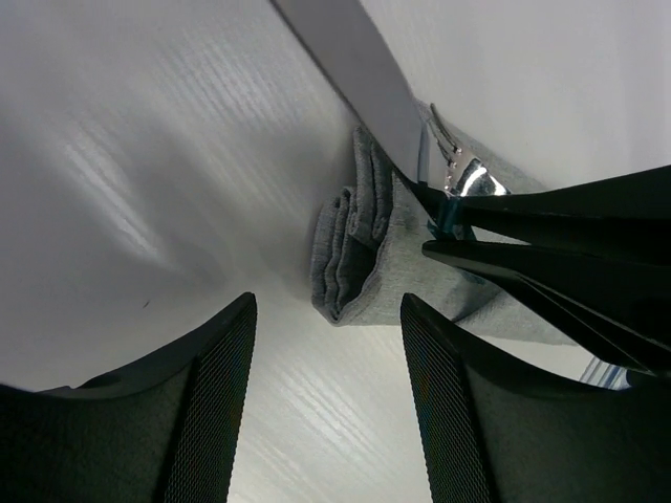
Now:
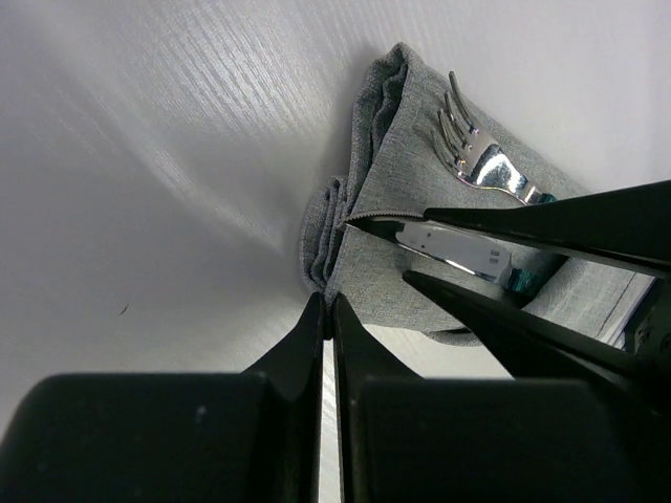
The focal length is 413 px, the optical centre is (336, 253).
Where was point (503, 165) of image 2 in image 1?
[486, 178]
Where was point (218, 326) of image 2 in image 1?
hidden
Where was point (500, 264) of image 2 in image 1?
hidden
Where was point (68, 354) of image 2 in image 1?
[105, 343]
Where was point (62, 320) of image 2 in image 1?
[101, 312]
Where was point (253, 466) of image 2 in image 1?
on the gripper
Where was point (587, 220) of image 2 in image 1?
moved
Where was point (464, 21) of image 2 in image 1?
[444, 54]
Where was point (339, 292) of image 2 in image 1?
moved
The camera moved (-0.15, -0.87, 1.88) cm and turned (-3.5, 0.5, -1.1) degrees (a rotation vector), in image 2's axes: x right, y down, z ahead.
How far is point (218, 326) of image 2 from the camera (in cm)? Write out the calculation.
Match in image 1: hidden, so can't triangulate
Depth by eye: about 13.7 cm
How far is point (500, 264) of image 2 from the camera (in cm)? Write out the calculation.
Match in image 1: hidden, so can't triangulate
Depth by eye: about 18.6 cm
